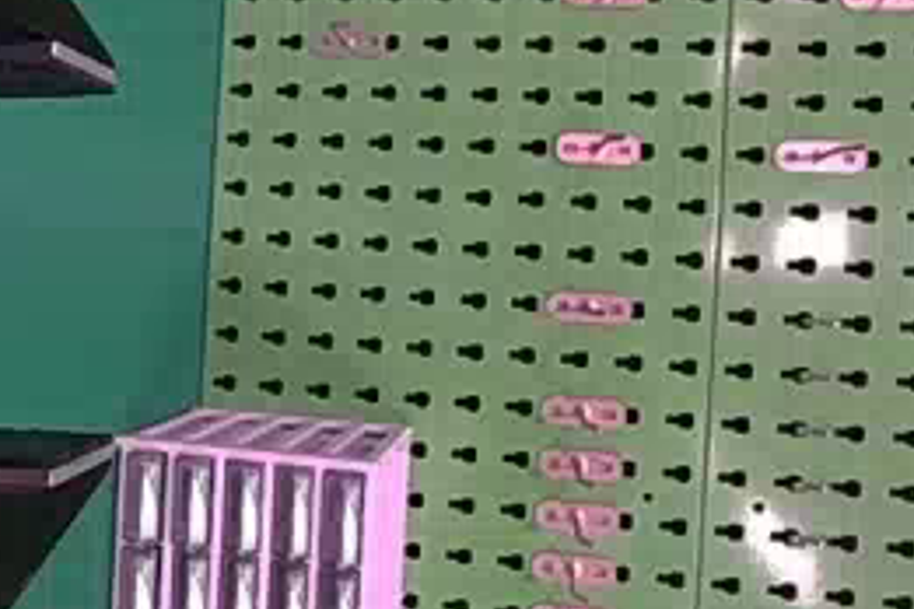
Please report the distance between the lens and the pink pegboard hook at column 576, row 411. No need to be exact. 71 cm
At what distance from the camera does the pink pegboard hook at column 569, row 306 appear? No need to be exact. 71 cm
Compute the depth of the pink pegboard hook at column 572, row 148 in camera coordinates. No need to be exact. 71 cm
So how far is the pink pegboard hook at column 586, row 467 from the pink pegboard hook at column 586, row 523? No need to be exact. 5 cm
